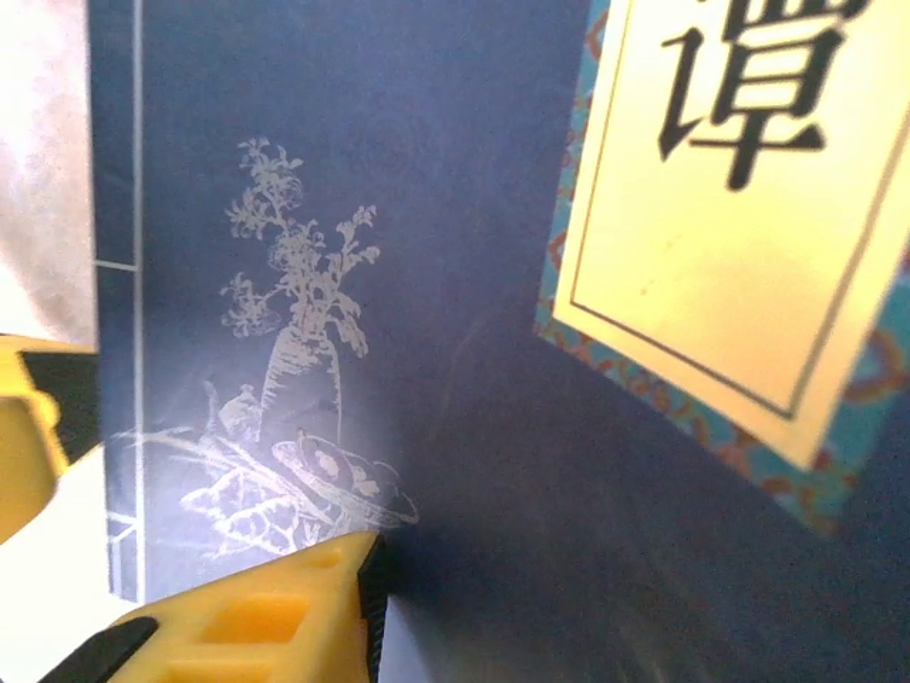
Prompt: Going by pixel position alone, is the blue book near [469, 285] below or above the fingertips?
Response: above

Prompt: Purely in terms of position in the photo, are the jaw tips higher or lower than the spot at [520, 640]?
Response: higher

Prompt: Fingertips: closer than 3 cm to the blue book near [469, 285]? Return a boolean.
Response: false

